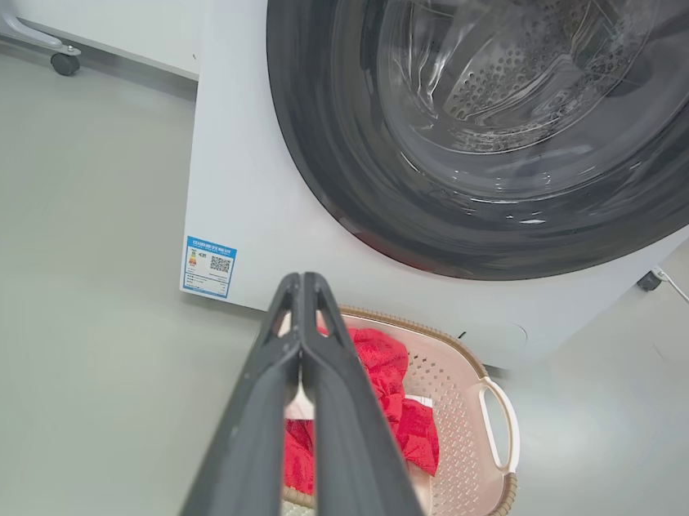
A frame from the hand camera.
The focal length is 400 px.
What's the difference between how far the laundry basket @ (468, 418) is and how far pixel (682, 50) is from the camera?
0.127 m

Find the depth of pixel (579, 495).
0.652 m

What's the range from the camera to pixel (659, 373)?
0.992 m

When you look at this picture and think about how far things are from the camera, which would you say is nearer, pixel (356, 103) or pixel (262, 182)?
Pixel (356, 103)

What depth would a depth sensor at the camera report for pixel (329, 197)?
0.453 m

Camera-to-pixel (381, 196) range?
0.455 m

